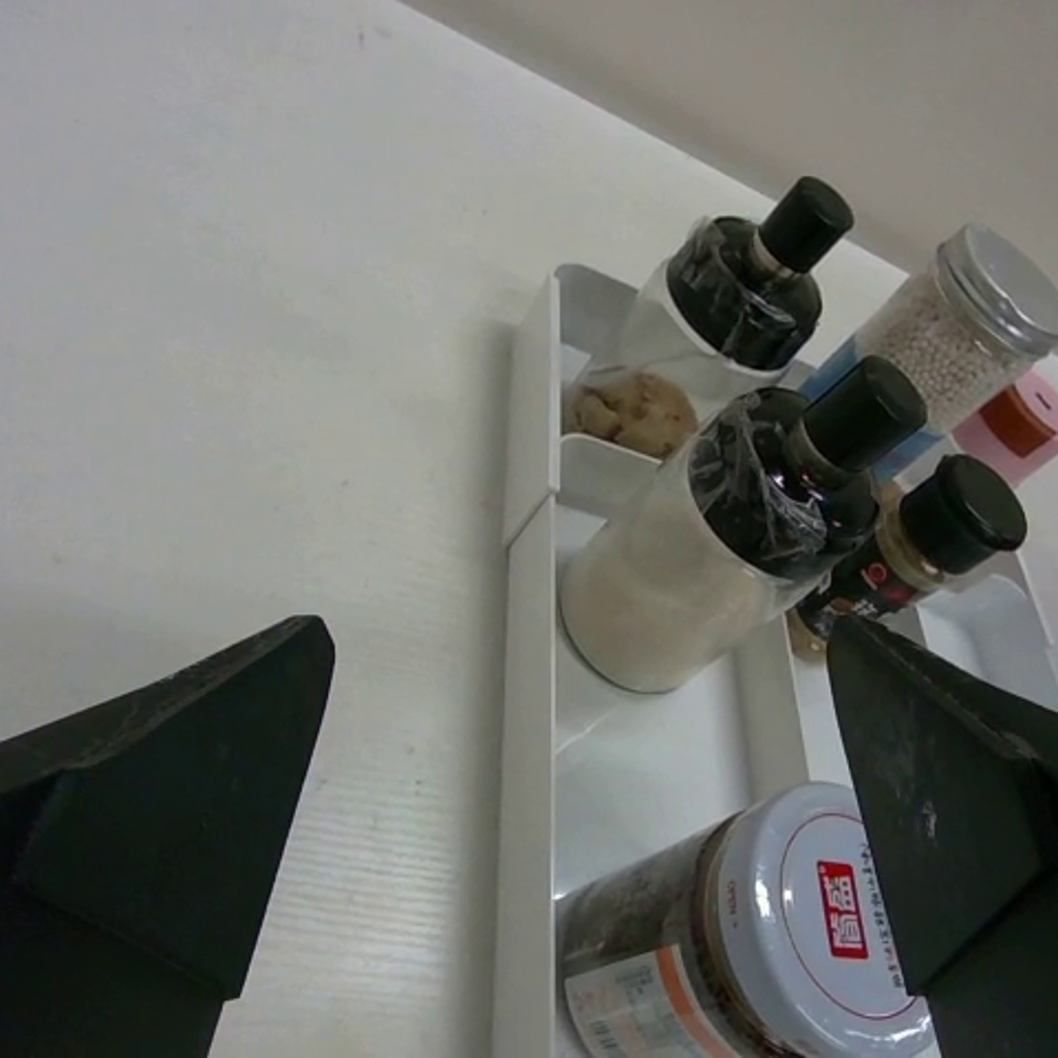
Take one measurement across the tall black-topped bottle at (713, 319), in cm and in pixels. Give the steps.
Real span ≈ 6.1 cm
Opposite edges: (652, 275), (784, 371)
Apparent span = √((784 − 652)² + (371 − 275)²) = 163 px
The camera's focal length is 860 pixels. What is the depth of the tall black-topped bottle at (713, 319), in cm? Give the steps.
Distance = focal length × real span ÷ apparent span = 860 × 6.1 ÷ 163 = 32.2 cm
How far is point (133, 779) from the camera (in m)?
0.090
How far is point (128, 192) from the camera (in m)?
0.333
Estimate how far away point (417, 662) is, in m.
0.286
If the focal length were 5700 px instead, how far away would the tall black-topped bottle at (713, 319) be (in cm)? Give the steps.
Distance = focal length × real span ÷ apparent span = 5700 × 6.1 ÷ 163 = 213.3 cm
